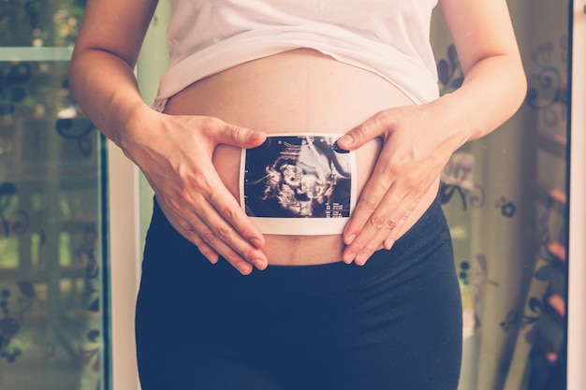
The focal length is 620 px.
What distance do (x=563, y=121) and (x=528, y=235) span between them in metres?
0.33

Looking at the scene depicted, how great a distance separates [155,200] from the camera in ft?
2.79

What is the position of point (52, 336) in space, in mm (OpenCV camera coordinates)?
(-699, 411, 1796)

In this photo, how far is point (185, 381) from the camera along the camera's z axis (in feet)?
2.44

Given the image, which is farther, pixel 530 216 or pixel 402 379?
pixel 530 216

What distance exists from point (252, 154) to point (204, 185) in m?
0.07

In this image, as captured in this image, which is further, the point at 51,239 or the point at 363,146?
the point at 51,239

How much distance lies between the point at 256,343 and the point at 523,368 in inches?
50.7

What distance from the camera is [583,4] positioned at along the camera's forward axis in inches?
65.7

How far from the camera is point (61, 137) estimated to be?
1.74 meters

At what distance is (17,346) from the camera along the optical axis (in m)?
1.80

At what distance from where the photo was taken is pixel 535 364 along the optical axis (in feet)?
5.83

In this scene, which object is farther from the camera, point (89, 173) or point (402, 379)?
point (89, 173)

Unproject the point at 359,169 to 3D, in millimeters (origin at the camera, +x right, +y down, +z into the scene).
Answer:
(80, -30, 734)

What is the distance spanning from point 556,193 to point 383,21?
114 cm

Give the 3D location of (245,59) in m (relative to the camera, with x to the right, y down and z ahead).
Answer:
(-0.06, -0.17, 0.78)

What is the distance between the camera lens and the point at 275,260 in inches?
29.1

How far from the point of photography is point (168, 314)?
2.51ft

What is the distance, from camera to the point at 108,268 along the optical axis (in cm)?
175

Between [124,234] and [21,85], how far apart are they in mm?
511

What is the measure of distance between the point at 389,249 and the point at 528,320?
1193mm
